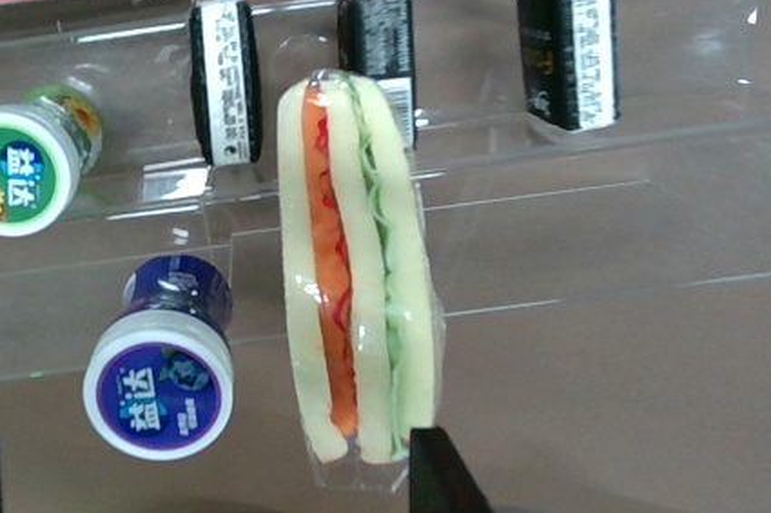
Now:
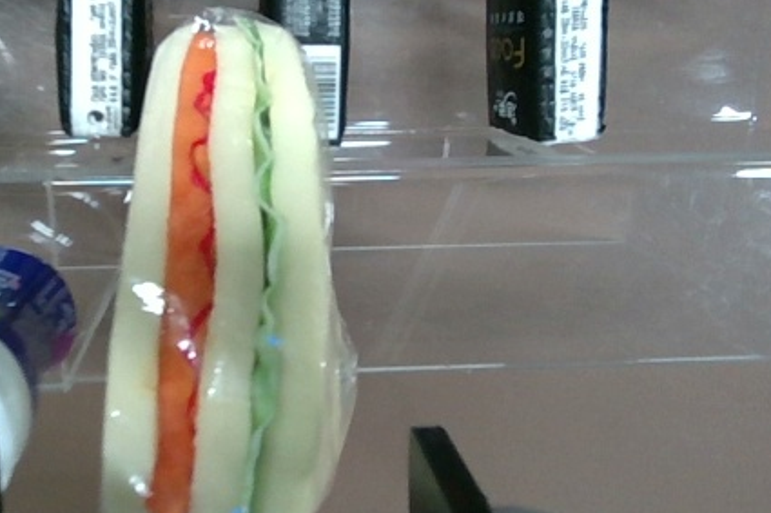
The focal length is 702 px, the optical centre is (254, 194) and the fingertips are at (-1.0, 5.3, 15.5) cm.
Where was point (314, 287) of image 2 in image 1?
[419, 270]
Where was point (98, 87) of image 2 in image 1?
[231, 129]
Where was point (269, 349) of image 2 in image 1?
[395, 316]
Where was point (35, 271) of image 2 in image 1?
[201, 269]
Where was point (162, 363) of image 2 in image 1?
[323, 331]
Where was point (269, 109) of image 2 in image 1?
[371, 145]
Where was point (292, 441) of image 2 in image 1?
[418, 373]
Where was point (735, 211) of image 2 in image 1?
[728, 167]
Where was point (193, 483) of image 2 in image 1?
[358, 405]
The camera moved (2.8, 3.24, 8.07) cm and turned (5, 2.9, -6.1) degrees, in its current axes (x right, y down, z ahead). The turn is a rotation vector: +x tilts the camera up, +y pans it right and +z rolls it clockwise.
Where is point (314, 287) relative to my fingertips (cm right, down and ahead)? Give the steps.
Match in image 1: (419, 270)
Lens distortion: small
Without the rotation = (419, 270) rotated by (-5, -2.9, 6.1) degrees = (372, 347)
Shift in y = 347 − 287 = 60 px
Pixels from centre = 347 − 194 = 153 px
Depth = (focal length × move down − pixels from centre × move ahead) / shift = (702 × 3.24 − 153 × 8.07) / 60 = (2274.48 − 1234.71) / 60 = 1039.77 / 60 = 17.3 cm
Right of the camera = (x − centre x) × depth / focal length = (314 − 254) × 17.3 / 702 = 1.5 cm
Down from the camera = (y − centre y) × depth / focal length = (287 − 194) × 17.3 / 702 = 2.3 cm
Offset = (right, down, depth) − fingertips = (1.5, 2.3, 17.3) − (-1.0, 5.3, 15.5) = (2.5, -3.0, 1.8) cm
If I closed now, would that point be between the fingertips? no
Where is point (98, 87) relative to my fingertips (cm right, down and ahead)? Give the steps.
Match in image 1: (231, 129)
Lens distortion: small
Without the rotation = (231, 129) rotated by (-5, -2.9, 6.1) degrees = (199, 186)
Shift in x = 199 − 98 = 101 px
Pixels from centre = 199 − 254 = -55 px
Depth = (focal length × move right − pixels from centre × move ahead) / shift = (702 × 2.8 − (-55) × 8.07) / 101 = (1965.6 − (-443.85)) / 101 = 2409.45 / 101 = 23.9 cm
Right of the camera = (x − centre x) × depth / focal length = (98 − 254) × 23.9 / 702 = -5.3 cm
Down from the camera = (y − centre y) × depth / focal length = (87 − 194) × 23.9 / 702 = -3.6 cm
Offset = (right, down, depth) − fingertips = (-5.3, -3.6, 23.9) − (-1.0, 5.3, 15.5) = (-4.3, -8.9, 8.4) cm
If I closed now, would that point be between the fingertips? no
